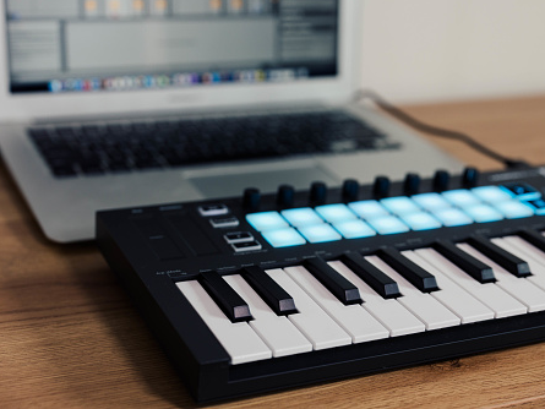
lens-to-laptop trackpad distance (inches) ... 32.8
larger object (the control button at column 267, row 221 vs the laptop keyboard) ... laptop keyboard
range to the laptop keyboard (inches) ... 35.3
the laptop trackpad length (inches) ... 3.6
